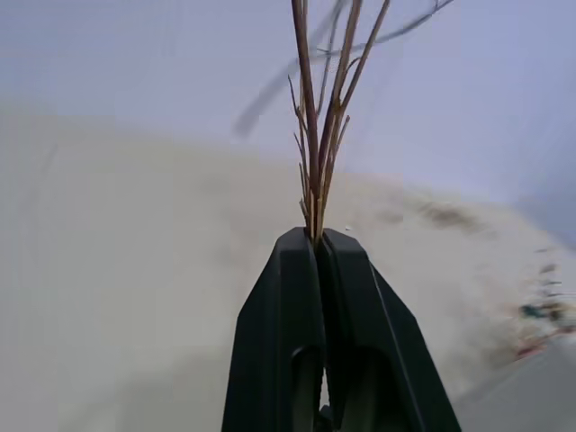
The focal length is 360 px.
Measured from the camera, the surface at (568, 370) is 177 millimeters away.
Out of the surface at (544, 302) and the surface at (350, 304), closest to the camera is the surface at (350, 304).
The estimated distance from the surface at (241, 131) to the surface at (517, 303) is 494 millimeters.
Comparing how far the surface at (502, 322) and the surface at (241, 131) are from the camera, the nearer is the surface at (502, 322).
